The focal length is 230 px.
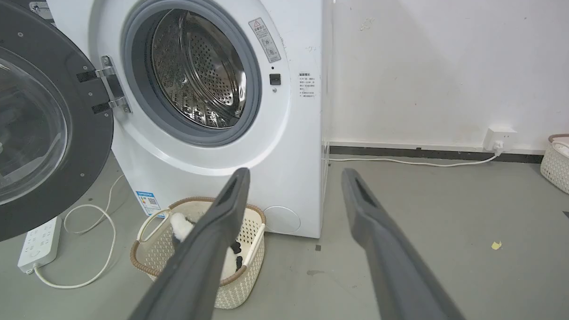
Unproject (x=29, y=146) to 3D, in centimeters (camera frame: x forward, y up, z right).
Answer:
(47.3, 2.8, -53.7)

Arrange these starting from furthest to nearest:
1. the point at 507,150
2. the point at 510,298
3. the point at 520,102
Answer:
the point at 507,150 > the point at 520,102 > the point at 510,298

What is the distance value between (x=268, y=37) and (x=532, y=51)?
3.144ft

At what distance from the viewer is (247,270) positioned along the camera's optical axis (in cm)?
50.7

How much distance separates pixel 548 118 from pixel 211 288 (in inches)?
52.09

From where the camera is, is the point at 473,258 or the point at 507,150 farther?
the point at 507,150

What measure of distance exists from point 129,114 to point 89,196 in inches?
26.11

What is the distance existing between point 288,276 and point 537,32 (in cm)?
113.4

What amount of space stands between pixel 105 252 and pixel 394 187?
3.419ft

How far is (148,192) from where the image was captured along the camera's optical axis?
747 millimetres

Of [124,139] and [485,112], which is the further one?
[485,112]

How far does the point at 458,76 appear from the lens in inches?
33.35

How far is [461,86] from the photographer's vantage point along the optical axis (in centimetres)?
86.3

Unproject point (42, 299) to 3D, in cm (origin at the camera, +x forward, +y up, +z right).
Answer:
(60.8, -38.7, -66.9)

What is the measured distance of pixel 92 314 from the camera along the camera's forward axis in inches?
22.30

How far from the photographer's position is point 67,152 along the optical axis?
1.679ft

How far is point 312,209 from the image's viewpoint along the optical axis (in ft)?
2.045

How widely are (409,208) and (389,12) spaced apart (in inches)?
27.26

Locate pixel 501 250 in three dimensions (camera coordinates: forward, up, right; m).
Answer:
(0.624, -0.260, 0.619)

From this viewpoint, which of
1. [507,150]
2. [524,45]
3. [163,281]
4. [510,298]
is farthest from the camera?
[507,150]

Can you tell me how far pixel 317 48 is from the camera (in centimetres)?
41.1

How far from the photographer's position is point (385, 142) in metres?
1.049

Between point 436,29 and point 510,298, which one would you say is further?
point 436,29
